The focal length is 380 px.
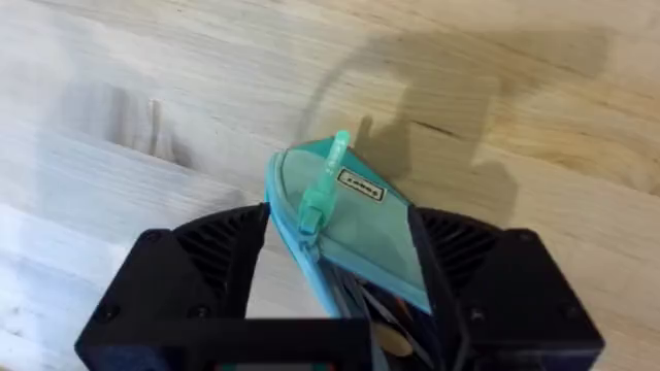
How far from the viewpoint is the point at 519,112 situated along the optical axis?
0.263 meters

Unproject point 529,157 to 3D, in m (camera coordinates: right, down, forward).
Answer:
(0.139, -0.016, 0.268)

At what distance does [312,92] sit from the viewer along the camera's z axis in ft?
0.923

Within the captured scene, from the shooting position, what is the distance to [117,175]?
321 millimetres

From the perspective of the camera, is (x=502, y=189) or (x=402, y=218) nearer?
(x=402, y=218)

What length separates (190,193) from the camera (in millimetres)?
315

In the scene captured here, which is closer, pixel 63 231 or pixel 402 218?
pixel 402 218

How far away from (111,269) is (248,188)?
157mm

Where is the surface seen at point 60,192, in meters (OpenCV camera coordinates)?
(-0.243, 0.011, 0.334)

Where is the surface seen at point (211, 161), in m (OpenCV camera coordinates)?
(-0.099, -0.015, 0.306)

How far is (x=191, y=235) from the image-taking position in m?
0.172

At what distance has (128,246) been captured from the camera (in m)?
0.335

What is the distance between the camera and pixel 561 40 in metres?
0.249

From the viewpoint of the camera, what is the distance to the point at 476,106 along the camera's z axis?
266 millimetres

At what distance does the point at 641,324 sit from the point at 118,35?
1.498 feet

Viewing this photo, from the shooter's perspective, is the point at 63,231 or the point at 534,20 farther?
the point at 63,231

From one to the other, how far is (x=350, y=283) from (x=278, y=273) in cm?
10.4

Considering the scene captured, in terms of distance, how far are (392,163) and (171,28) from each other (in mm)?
197

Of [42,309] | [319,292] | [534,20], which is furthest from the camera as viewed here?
[42,309]

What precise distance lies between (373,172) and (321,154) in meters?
0.048

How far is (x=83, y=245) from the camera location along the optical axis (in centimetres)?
34.2

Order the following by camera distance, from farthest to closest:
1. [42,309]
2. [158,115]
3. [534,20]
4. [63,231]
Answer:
[42,309]
[63,231]
[158,115]
[534,20]

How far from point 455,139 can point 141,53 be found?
249 mm
